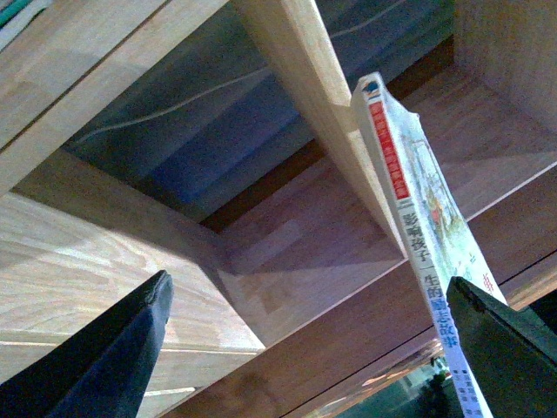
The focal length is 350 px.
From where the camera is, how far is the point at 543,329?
7.8 centimetres

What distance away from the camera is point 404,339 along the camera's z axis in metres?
0.756

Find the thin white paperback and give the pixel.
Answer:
(418, 200)

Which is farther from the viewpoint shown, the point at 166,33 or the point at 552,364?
the point at 166,33

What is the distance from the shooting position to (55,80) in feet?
0.526

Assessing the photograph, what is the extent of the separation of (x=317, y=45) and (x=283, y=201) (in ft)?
1.985

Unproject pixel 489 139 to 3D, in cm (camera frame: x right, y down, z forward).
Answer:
(41.2, -14.4, 67.0)

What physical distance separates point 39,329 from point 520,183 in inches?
29.26

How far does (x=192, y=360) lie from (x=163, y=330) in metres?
0.501

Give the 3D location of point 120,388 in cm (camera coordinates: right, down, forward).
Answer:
(-3.4, 3.8, 7.5)

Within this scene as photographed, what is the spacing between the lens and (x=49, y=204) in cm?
41.7

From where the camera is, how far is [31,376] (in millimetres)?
61

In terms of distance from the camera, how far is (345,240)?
0.711 metres

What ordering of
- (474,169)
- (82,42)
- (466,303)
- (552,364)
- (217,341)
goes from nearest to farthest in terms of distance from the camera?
(552,364)
(466,303)
(82,42)
(217,341)
(474,169)

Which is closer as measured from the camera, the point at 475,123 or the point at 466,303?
the point at 466,303

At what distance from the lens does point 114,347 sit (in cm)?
7.1

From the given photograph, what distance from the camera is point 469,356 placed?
9.2 cm

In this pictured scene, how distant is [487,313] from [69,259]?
420mm
